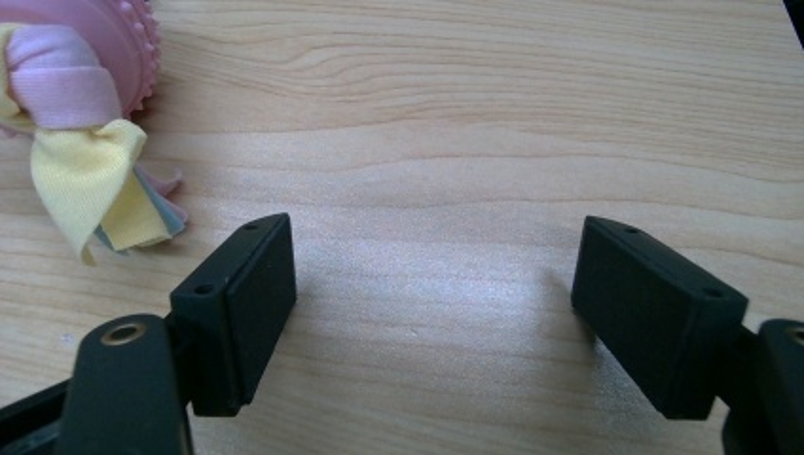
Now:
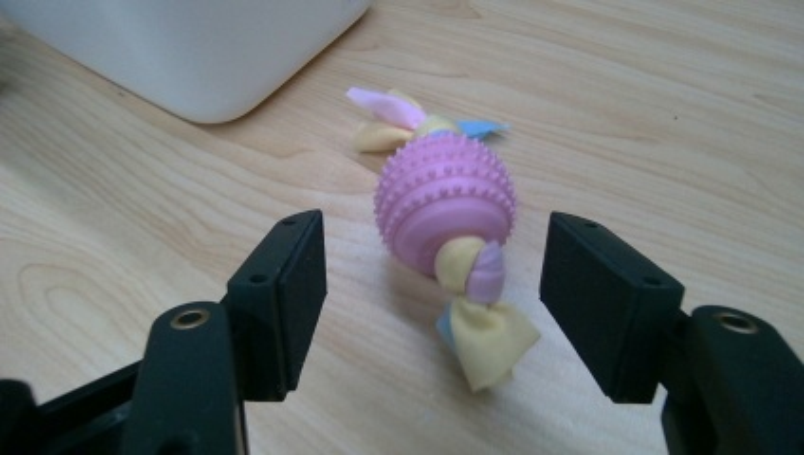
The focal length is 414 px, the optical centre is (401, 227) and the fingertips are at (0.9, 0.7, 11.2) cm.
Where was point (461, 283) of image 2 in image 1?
[12, 100]
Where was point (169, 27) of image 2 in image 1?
out of view
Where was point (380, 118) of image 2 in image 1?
out of view
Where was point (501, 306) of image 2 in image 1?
[115, 131]
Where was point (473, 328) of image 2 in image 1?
[72, 171]
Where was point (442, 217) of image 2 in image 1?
out of view
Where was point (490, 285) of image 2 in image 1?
[59, 89]
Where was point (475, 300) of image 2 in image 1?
[53, 126]
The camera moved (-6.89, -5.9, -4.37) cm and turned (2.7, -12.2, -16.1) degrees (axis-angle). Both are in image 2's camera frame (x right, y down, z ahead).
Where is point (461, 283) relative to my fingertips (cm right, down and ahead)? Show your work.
Same point in image 1: (12, 100)
Lens distortion: small
With the camera's turn undone = (12, 100) rotated by (-2.7, 12.2, 16.1) degrees = (193, 62)
Parallax in x = 193 - 461 = -268 px
Pixels from centre = 193 - 401 = -208 px
Depth = (focal length * move right - pixels from centre * move ahead) / parallax = (414 * (-6.89) - (-208) * (-4.37)) / (-268) = (-2852.46 - 908.96) / (-268) = -3761.42 / (-268) = 14.0 cm
Right of the camera = (x - centre x) * depth / focal length = (461 - 401) * 14.0 / 414 = 2.0 cm
Down from the camera = (y - centre y) * depth / focal length = (283 - 227) * 14.0 / 414 = 1.9 cm
From the fingertips = (right, down, depth) - fingertips = (2.0, 1.9, 14.0) - (0.9, 0.7, 11.2) = (1.1, 1.2, 2.8) cm
If I closed now, would that point be between the fingertips? no
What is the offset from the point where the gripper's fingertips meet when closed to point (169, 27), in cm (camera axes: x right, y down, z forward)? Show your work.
Same point in image 1: out of view, so can't triangulate
Depth ~ 18.1 cm
Right of the camera = (x - centre x) * depth / focal length = (169 - 401) * 18.1 / 414 = -10.1 cm
Down from the camera = (y - centre y) * depth / focal length = (27 - 227) * 18.1 / 414 = -8.7 cm
From the fingertips = (right, down, depth) - fingertips = (-10.1, -8.7, 18.1) - (0.9, 0.7, 11.2) = (-11.0, -9.4, 6.9) cm
If I closed now, would that point be between the fingertips? no
